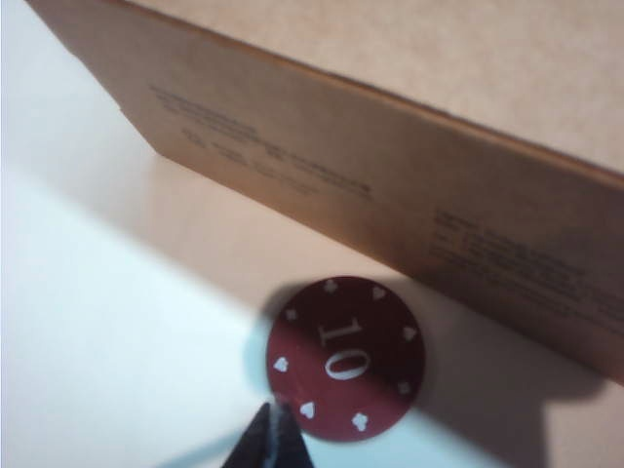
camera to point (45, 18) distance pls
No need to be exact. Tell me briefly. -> 4 inches, roughly.
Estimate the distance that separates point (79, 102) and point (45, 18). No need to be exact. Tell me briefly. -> roughly 3 inches
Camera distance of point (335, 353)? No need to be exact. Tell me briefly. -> 4 inches from the camera.
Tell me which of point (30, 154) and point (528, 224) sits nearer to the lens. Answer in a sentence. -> Pretty sure it's point (528, 224).
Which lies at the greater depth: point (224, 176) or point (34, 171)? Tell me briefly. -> point (34, 171)
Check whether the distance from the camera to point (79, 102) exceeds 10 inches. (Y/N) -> N
